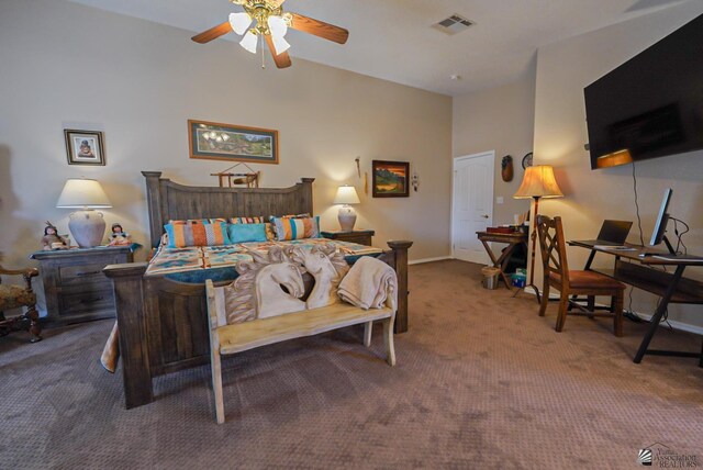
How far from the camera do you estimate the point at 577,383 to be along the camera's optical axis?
1976mm

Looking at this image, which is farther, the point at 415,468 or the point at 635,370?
the point at 635,370

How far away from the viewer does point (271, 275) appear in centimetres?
208

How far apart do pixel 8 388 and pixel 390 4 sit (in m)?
4.31

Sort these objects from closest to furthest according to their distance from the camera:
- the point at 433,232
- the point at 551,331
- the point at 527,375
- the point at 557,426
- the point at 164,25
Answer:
the point at 557,426 → the point at 527,375 → the point at 551,331 → the point at 164,25 → the point at 433,232

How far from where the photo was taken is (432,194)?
5.85m

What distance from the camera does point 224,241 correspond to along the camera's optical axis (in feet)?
10.8

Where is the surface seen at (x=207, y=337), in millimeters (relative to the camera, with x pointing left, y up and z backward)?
(964, -685, -2041)

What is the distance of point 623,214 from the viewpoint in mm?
3215

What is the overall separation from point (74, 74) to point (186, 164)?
129 cm

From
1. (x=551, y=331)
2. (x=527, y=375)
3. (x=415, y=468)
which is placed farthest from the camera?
(x=551, y=331)

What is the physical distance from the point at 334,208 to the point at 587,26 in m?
3.68

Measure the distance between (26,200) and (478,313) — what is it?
4723mm

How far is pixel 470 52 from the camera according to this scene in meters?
4.04

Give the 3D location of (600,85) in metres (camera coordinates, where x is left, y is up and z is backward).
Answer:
(-2.46, 1.48, -3.02)

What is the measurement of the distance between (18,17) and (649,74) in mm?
5717

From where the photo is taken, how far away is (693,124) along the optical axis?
7.61 ft

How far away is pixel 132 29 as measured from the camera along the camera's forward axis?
334 cm

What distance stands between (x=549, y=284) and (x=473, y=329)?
0.90m

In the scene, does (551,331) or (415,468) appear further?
(551,331)

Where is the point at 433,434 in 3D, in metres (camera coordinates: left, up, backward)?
(-0.42, -1.01, -1.55)

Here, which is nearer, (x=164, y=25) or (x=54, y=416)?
(x=54, y=416)

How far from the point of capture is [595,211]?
11.2 feet
